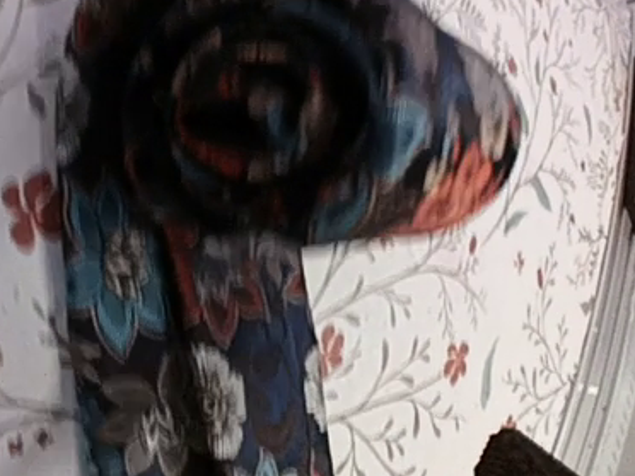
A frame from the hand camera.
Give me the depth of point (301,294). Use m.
~0.16 meters

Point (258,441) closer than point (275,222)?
No

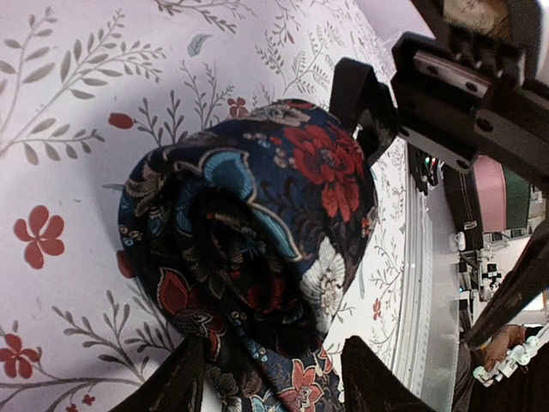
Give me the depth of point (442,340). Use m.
~0.41 meters

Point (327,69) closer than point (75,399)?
No

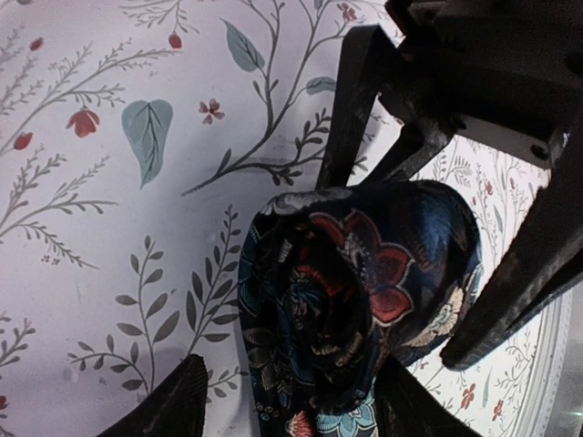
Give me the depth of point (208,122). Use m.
~0.11 meters

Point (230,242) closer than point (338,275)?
No

